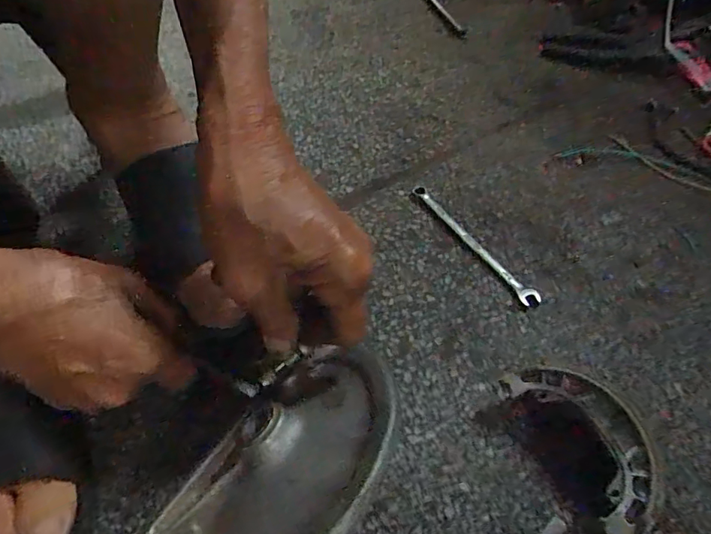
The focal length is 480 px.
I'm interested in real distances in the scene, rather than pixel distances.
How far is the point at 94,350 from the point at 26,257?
2.08 inches

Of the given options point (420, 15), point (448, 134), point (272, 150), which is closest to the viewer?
point (272, 150)

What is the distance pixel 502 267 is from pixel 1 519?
35.1 cm

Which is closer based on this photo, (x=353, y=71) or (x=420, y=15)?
(x=353, y=71)

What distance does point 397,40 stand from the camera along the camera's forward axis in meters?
0.554

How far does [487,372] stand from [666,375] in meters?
0.133

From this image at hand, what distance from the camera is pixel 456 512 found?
28.2cm

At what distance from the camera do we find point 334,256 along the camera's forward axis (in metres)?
0.217

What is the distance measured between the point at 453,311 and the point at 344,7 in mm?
440

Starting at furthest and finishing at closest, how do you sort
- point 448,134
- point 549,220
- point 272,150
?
1. point 448,134
2. point 549,220
3. point 272,150

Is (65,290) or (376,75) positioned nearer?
(65,290)

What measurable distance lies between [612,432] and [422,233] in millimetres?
196

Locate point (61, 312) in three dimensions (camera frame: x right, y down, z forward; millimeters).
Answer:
(-137, 21, 222)

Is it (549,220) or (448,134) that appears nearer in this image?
(549,220)

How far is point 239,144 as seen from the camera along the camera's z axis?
0.205 m

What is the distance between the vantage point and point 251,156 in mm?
208

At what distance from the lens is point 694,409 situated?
34.2cm

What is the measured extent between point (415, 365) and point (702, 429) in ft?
0.691

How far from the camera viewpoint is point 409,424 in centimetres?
30.7

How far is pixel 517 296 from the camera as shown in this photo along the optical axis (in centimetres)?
36.3

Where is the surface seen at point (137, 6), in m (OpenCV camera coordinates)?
(-0.154, -0.184, 0.337)

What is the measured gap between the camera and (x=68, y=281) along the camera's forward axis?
227 mm

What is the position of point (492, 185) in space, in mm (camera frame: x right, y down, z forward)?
(128, -76, 447)
